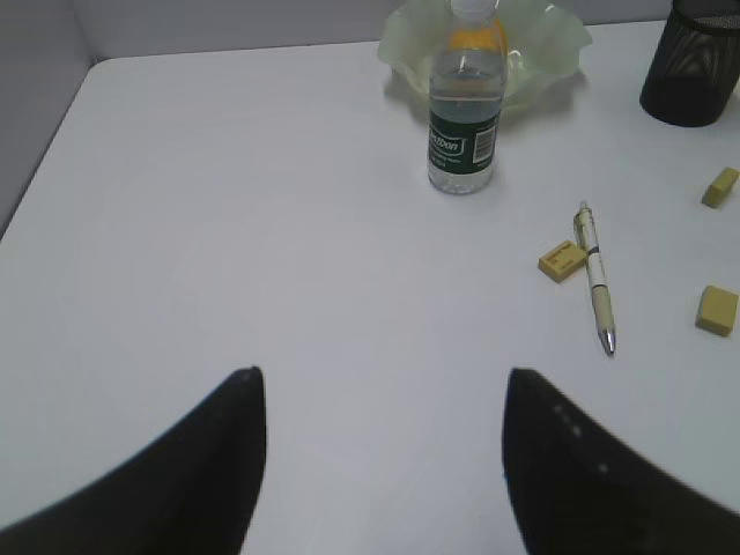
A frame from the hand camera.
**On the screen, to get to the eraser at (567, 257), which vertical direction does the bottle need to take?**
down

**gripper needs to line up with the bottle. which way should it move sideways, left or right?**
right

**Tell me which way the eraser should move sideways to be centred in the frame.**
left

